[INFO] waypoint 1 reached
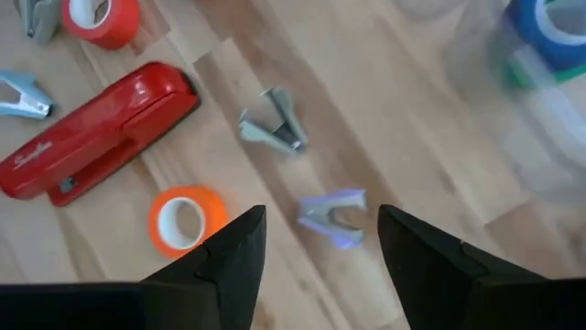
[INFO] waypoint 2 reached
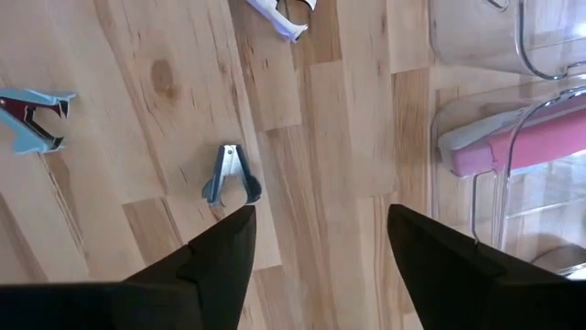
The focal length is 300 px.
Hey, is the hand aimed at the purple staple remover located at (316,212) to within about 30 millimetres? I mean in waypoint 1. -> nope
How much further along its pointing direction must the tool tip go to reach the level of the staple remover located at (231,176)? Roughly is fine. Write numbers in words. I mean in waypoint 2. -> one hundred sixty millimetres
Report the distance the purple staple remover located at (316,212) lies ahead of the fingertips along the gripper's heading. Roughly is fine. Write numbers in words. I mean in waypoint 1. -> one hundred seventeen millimetres
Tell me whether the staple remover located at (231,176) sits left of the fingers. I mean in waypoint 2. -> yep
